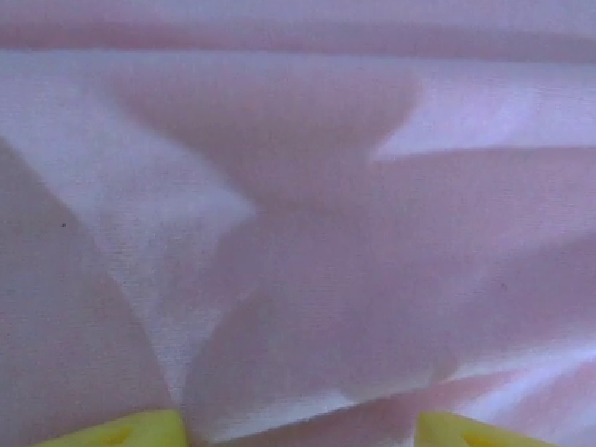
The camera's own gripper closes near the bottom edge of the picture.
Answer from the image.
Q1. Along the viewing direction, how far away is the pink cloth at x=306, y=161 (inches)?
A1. 3.8 inches

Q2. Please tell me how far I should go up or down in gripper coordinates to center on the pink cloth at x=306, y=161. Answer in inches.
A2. 1.6 inches up

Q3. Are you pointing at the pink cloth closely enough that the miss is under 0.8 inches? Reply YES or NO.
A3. NO

